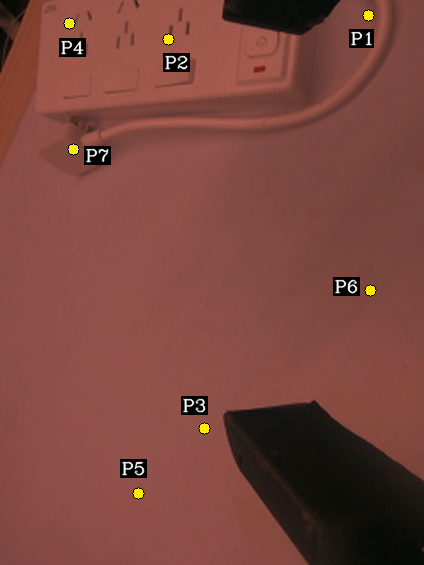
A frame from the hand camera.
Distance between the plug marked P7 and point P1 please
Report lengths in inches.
8.1 inches
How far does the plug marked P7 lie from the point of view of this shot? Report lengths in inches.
10.8 inches
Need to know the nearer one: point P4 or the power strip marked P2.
the power strip marked P2
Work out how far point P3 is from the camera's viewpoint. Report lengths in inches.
10.3 inches
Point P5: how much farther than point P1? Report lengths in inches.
4.1 inches
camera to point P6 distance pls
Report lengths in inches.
7.9 inches
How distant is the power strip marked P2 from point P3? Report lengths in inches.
9.8 inches
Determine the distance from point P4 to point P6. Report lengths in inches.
11.0 inches
